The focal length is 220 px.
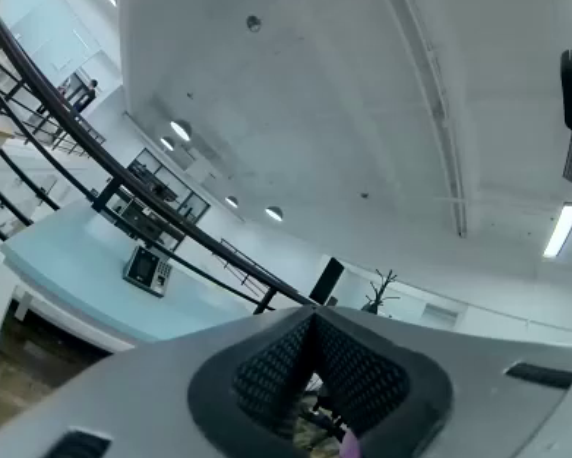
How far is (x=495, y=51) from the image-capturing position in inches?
37.43

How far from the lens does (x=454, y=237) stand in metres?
3.156

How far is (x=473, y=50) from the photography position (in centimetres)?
106.8

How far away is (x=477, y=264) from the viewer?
289.8 centimetres

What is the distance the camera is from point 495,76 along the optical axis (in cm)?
110.9

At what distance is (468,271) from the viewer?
298.4 centimetres

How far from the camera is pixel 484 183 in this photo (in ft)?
6.625

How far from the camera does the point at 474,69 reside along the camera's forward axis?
1.186 m
